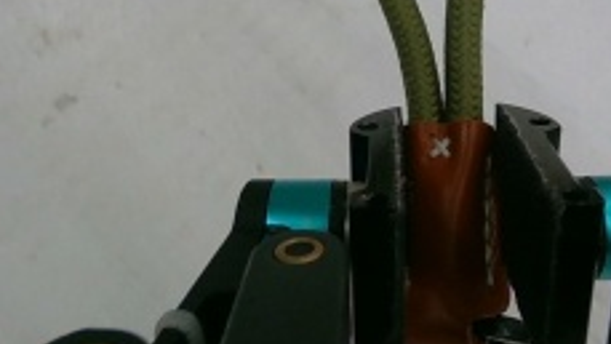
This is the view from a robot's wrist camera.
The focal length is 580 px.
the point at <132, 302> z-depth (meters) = 0.210
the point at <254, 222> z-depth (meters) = 0.086
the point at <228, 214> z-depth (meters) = 0.216
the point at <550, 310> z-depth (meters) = 0.075
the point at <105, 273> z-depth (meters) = 0.215
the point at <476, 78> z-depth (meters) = 0.094
